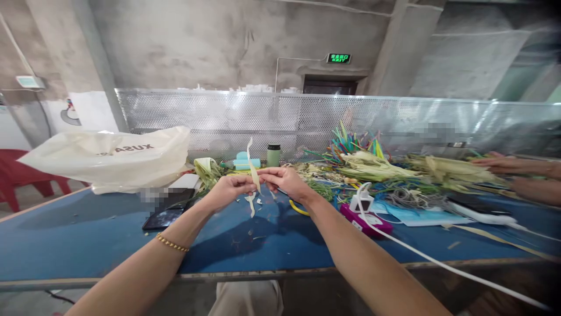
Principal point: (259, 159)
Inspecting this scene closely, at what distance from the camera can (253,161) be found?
726mm

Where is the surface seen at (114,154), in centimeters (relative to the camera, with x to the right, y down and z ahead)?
(-56.1, -2.5, 52.9)

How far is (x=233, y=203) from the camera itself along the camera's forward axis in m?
0.424

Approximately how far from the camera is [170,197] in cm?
40.3

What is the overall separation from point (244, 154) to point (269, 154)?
15.0 cm

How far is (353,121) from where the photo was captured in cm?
76.8

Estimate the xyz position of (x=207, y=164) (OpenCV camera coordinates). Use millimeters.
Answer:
(-210, 31, 552)

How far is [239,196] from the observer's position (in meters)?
0.458

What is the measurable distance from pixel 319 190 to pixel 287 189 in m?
0.243

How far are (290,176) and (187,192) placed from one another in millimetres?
338

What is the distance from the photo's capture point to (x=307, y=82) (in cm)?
218.9

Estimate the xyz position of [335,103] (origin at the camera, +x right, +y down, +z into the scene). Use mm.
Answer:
(505, -490, 906)

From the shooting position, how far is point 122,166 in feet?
1.389

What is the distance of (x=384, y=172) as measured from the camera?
54.4cm

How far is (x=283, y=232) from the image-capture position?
0.299 m
